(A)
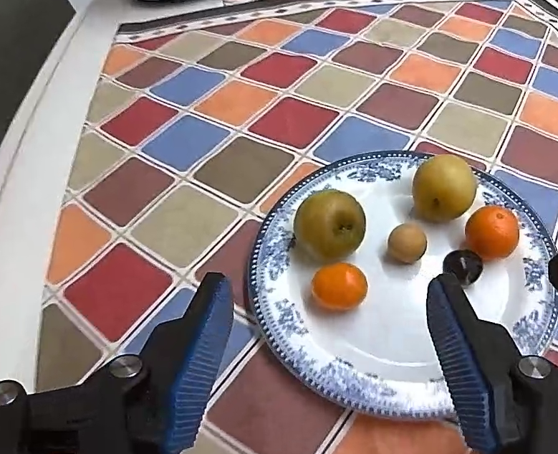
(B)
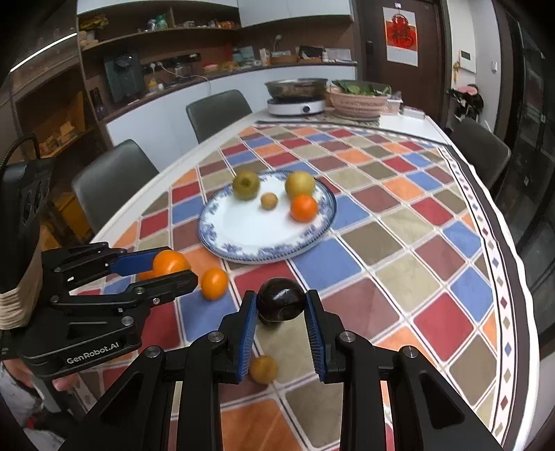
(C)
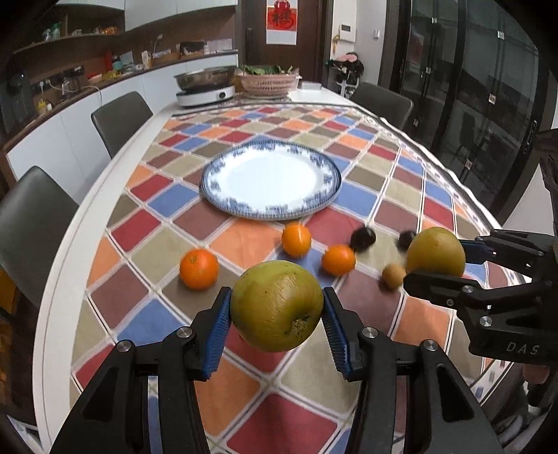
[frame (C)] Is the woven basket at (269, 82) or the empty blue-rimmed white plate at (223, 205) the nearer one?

the empty blue-rimmed white plate

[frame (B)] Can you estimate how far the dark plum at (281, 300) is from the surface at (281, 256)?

14.4 cm

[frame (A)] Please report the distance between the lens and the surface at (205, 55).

53.4 cm

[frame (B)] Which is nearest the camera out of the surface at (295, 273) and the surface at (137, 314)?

the surface at (137, 314)

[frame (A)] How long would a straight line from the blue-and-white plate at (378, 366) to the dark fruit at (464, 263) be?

8.8 cm

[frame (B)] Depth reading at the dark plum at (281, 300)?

11.2 cm

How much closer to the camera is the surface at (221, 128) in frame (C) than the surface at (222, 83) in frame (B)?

72.5 cm

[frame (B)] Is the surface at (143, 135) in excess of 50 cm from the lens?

yes

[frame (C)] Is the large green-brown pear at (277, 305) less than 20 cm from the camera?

yes

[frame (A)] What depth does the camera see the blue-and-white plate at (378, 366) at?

25.4 cm

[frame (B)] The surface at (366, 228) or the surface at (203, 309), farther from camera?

the surface at (366, 228)

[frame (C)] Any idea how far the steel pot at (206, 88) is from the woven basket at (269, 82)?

24.2 cm

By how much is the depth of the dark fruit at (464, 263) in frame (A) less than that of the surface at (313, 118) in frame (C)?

29.4 cm

